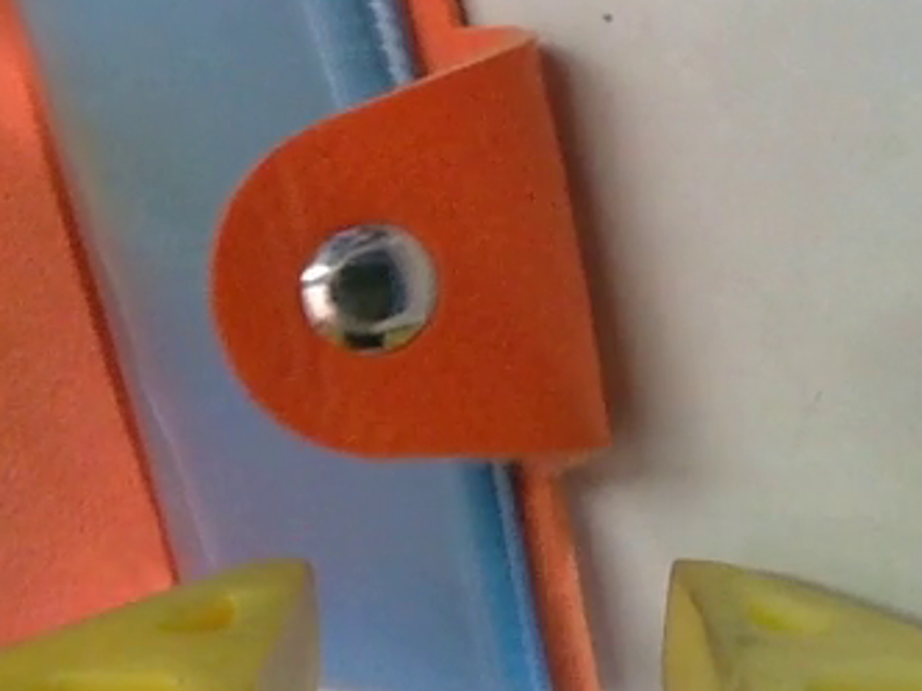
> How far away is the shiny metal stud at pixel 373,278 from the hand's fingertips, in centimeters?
3.3
